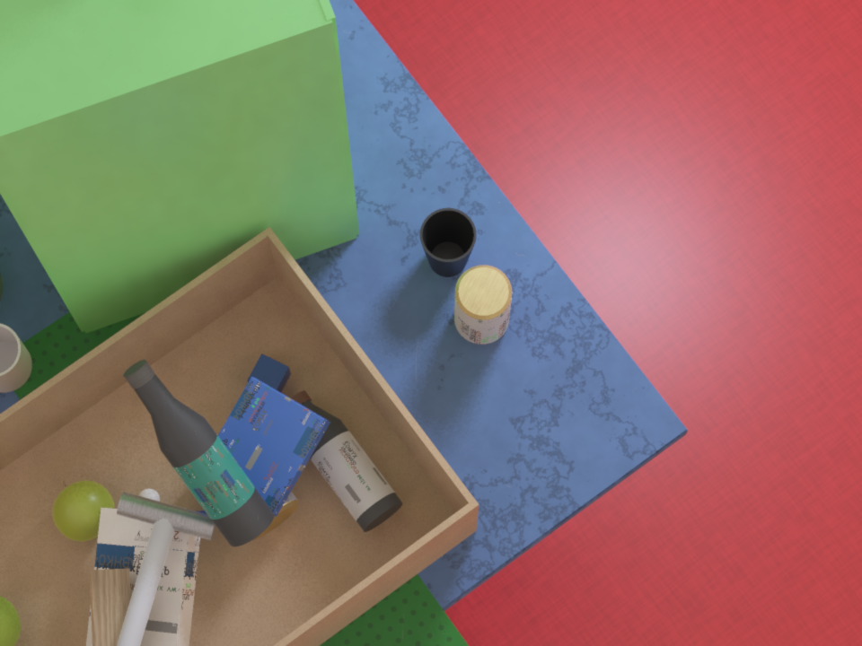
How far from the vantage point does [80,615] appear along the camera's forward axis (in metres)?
2.681

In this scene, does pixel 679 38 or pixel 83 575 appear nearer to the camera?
pixel 83 575

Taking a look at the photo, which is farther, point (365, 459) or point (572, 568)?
point (572, 568)

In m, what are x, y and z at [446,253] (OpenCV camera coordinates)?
(0.019, -0.084, 2.792)

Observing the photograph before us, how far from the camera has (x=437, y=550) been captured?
8.660ft

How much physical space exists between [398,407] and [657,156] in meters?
1.026

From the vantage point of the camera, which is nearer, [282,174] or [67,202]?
[67,202]

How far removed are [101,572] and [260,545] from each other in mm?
210

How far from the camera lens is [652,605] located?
3288mm

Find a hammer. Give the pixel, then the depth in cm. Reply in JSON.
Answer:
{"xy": [154, 554], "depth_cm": 256.2}

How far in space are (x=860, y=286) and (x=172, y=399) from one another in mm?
1293

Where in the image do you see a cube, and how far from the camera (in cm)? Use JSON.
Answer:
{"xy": [271, 372], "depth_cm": 271.8}

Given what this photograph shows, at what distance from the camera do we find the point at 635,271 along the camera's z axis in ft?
11.207

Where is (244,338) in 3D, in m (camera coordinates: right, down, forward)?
(-0.224, 0.019, 2.766)

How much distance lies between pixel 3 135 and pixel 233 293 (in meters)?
0.653

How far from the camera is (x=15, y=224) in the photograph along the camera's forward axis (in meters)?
2.807

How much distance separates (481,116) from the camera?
3479mm

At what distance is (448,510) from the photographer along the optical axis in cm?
271.2

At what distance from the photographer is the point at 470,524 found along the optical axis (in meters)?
2.630
